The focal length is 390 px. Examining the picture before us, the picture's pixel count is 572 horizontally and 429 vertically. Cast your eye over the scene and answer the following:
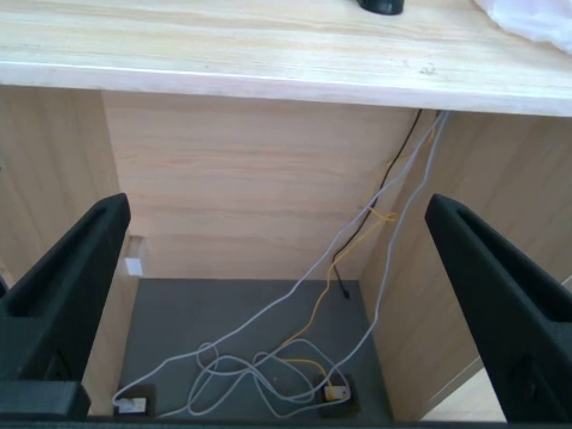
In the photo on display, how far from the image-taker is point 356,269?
1322 mm

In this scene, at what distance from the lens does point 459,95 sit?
0.34 meters

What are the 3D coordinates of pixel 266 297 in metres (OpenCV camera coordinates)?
(-0.063, 0.262, 1.272)

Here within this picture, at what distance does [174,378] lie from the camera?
1070mm

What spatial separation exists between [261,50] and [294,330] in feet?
3.27

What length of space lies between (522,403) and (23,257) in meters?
0.58

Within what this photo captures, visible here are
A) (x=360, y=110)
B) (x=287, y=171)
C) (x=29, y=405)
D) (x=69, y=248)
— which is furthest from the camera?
(x=287, y=171)

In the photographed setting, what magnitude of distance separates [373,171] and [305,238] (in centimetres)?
29.1

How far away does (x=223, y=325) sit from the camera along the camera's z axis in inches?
46.82

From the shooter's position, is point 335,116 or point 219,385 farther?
point 219,385

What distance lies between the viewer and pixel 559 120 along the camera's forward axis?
2.108 ft

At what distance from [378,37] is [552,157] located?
403 millimetres

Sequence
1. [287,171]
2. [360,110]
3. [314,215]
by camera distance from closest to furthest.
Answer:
[360,110], [287,171], [314,215]

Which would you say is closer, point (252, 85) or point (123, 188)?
point (252, 85)

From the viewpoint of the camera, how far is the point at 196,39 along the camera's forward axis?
351 millimetres

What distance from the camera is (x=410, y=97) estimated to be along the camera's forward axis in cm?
33.5

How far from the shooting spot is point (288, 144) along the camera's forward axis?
3.138 ft

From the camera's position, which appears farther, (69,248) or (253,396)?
(253,396)

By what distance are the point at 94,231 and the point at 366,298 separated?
1257mm

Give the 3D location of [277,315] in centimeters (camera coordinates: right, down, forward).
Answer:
(-2.8, 30.9, 123.6)

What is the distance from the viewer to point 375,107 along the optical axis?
92.0cm

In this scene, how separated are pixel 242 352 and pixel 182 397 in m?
0.20

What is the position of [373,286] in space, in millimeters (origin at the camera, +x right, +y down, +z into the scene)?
(263, 220, 1249)
